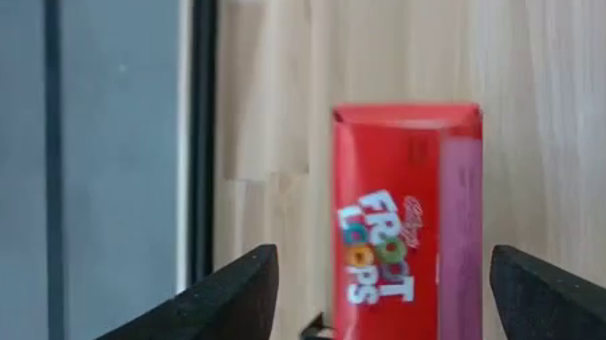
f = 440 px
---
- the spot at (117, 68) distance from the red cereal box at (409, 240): 152 centimeters
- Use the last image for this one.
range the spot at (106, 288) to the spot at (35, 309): 33 centimeters
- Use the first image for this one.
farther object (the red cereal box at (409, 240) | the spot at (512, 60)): the spot at (512, 60)
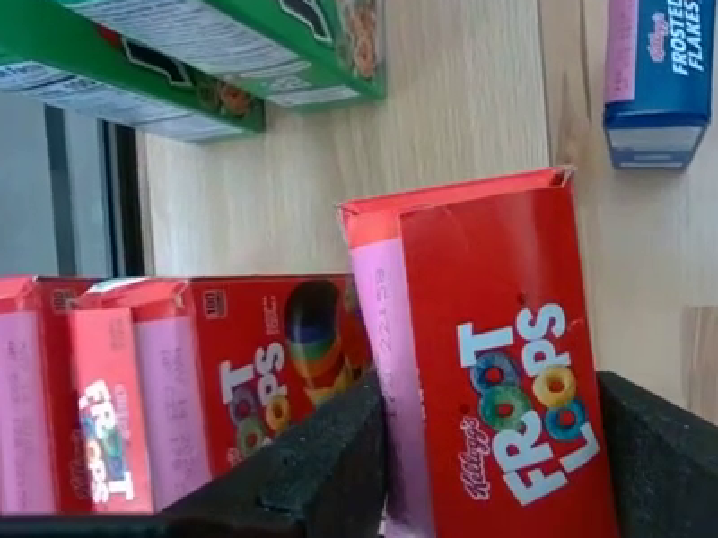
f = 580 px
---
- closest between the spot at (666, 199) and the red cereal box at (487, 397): the red cereal box at (487, 397)
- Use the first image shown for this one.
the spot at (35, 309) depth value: 160 centimeters
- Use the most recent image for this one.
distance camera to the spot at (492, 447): 9 centimeters
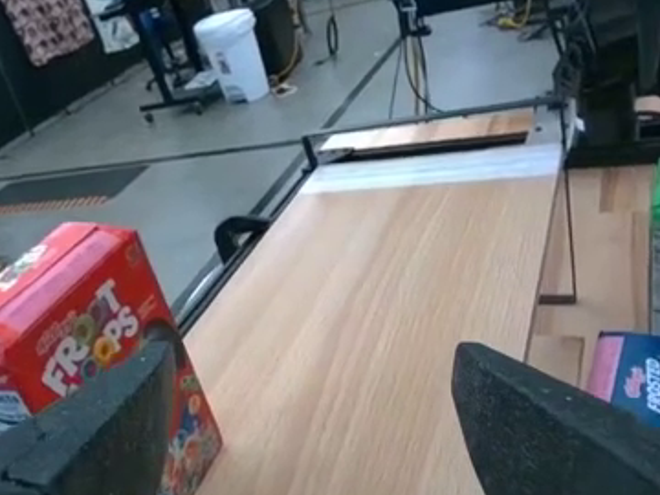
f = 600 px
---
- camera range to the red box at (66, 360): 19 centimeters
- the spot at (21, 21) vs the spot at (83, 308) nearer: the spot at (83, 308)
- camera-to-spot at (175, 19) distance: 419 centimeters
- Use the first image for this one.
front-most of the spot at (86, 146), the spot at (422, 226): the spot at (422, 226)
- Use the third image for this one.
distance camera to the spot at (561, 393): 9 centimeters
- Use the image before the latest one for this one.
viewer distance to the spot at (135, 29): 17 centimeters
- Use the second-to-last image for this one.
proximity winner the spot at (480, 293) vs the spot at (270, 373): the spot at (480, 293)
